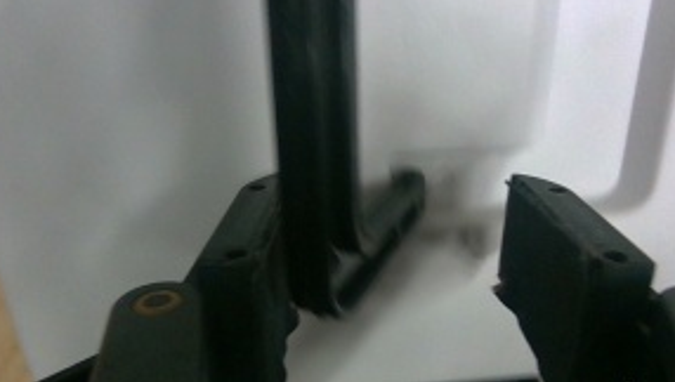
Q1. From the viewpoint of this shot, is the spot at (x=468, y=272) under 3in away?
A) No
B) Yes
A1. A

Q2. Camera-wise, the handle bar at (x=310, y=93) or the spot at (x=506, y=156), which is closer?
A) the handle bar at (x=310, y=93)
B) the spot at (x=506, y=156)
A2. A

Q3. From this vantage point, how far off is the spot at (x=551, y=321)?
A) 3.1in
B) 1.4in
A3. A

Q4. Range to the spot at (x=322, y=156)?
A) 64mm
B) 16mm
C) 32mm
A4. A

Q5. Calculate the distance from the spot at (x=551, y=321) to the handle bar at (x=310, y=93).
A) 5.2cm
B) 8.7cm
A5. A

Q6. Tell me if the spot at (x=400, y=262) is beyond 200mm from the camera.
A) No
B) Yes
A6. A

